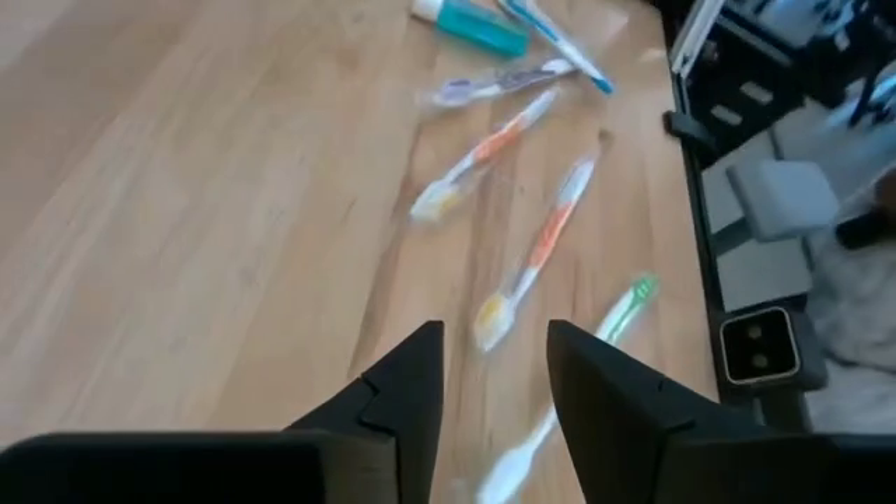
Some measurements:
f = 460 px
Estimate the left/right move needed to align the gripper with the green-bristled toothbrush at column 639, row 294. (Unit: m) Best guess: 0.108 m right.
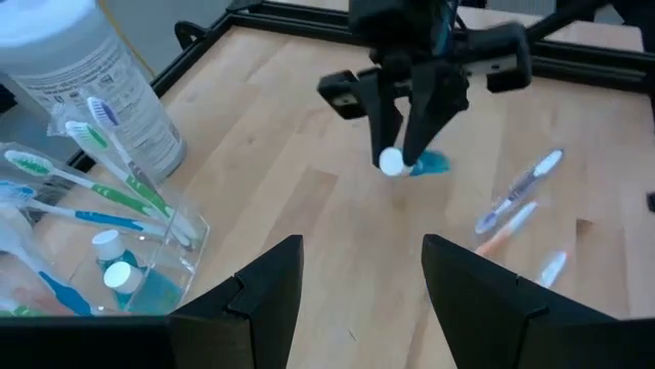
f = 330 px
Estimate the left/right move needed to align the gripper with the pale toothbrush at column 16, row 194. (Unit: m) Best guess: 0.246 m left.
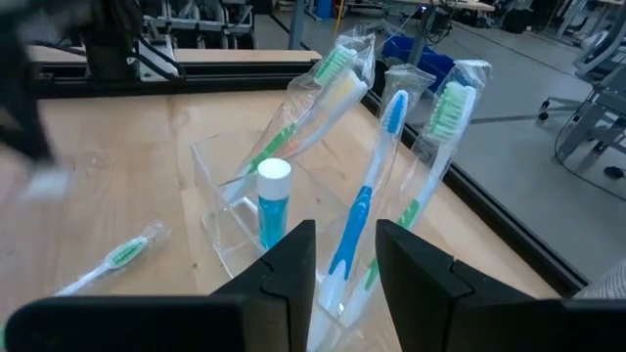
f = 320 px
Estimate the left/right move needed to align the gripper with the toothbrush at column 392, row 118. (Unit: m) Best guess: 0.037 m right.
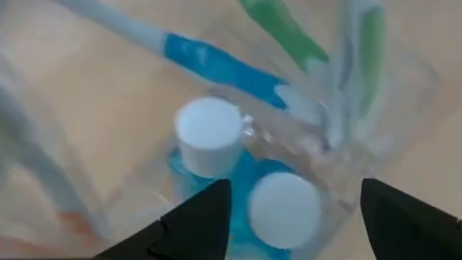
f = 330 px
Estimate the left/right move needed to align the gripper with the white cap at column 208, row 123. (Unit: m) Best guess: 0.029 m left.
